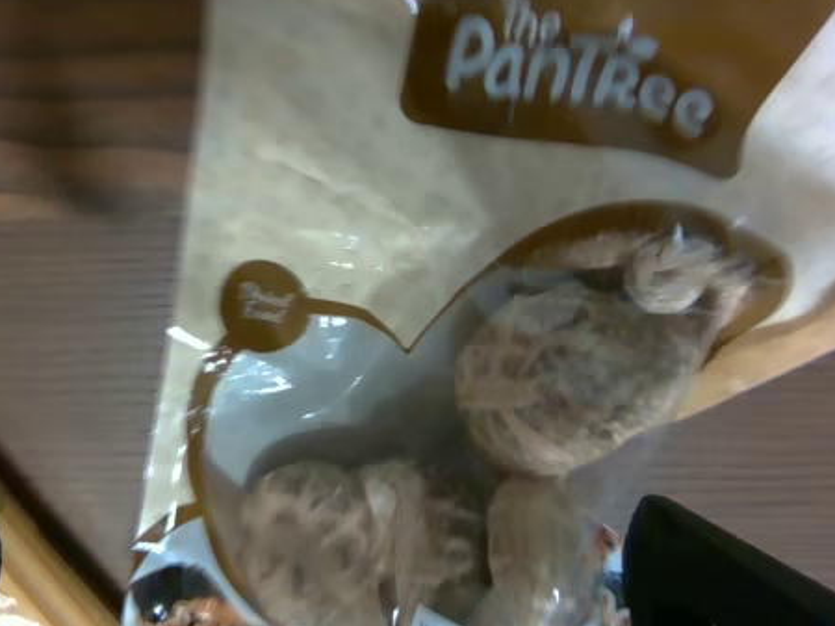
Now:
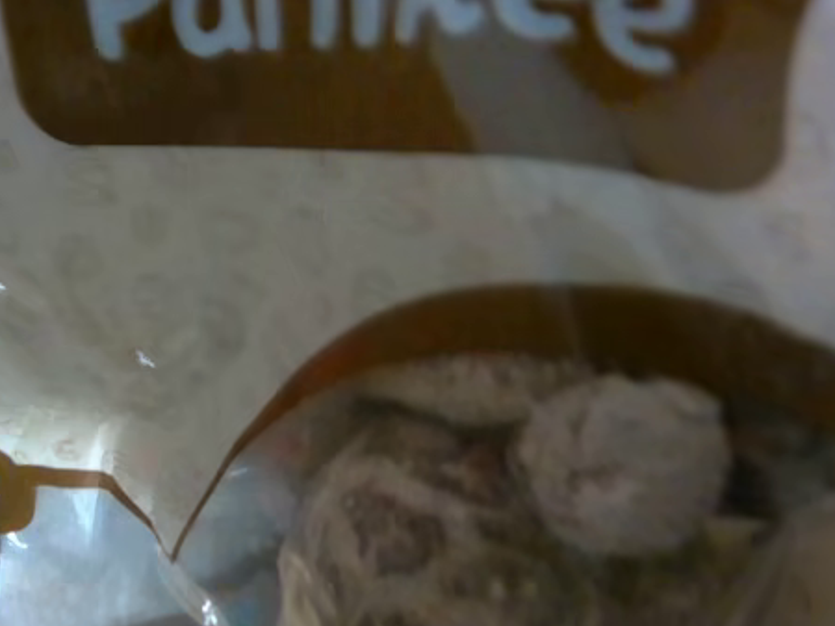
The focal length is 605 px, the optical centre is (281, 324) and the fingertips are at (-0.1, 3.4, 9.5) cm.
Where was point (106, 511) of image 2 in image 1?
[353, 332]
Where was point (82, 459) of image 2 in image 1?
[352, 297]
